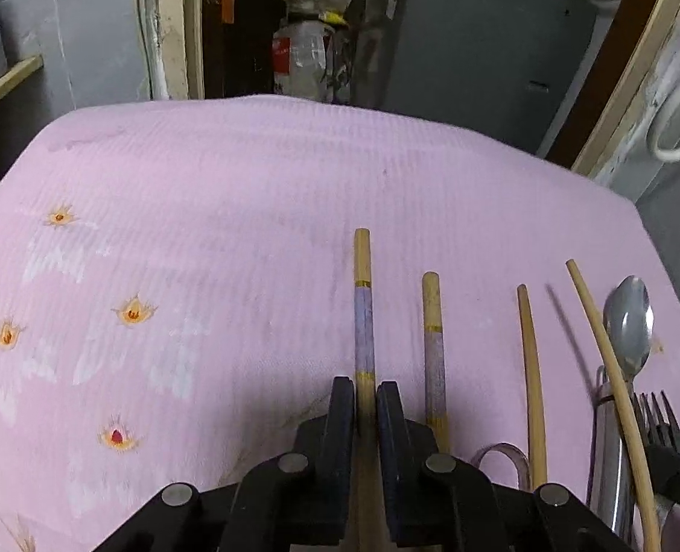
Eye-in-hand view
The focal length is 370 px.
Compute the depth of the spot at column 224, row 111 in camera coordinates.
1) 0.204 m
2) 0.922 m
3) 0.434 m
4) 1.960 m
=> 1
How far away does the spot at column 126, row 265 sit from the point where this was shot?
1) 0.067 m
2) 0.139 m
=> 2
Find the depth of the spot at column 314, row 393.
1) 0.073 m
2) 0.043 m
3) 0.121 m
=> 3
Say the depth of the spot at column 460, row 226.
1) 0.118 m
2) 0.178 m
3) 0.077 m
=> 2
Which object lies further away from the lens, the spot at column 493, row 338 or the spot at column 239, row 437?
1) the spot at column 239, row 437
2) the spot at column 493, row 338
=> 2
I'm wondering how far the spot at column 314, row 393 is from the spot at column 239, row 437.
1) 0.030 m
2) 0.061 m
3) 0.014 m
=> 1
